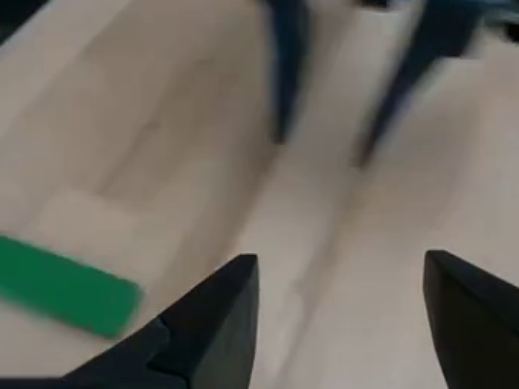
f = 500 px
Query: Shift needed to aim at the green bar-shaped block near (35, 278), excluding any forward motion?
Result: 4.6 inches left and 2.0 inches down.
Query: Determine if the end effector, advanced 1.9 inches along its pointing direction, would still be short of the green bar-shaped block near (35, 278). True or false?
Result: True.
